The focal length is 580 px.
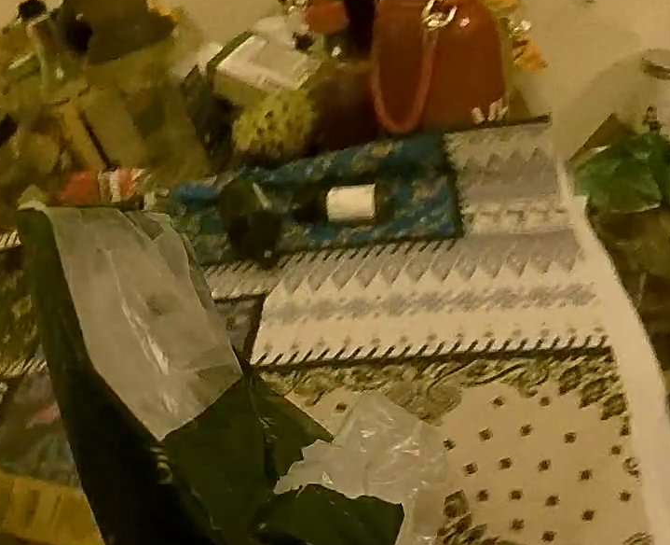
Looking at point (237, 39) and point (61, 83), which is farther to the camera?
point (237, 39)

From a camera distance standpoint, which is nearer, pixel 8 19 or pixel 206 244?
pixel 206 244

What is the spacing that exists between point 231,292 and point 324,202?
0.323 ft

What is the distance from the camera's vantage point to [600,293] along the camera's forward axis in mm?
335

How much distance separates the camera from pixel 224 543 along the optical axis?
72 mm

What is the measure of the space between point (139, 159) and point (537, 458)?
0.429m

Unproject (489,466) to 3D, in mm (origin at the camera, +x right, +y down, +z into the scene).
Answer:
(78, 91, 264)

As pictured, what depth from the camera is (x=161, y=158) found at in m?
0.515

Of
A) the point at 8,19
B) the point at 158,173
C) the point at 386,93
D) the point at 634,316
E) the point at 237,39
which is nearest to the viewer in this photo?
the point at 634,316

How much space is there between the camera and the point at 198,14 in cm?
70.2

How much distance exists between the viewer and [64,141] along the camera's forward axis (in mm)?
556

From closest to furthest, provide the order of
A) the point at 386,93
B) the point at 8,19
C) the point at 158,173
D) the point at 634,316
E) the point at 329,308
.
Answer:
the point at 634,316 → the point at 329,308 → the point at 386,93 → the point at 158,173 → the point at 8,19

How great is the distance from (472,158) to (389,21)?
11.6 cm

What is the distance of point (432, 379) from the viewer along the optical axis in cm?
31.2

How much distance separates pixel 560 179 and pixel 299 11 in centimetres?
39.3

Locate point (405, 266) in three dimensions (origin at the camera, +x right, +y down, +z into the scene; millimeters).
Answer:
(48, -5, 388)

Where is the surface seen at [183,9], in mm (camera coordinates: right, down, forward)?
(-182, -354, 682)

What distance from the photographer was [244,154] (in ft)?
1.610

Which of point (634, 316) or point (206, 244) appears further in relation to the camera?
point (206, 244)

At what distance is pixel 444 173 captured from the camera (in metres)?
0.430

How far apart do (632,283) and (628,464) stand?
47.3 centimetres

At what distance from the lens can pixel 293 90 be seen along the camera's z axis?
559 millimetres

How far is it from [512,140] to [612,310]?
0.471 feet
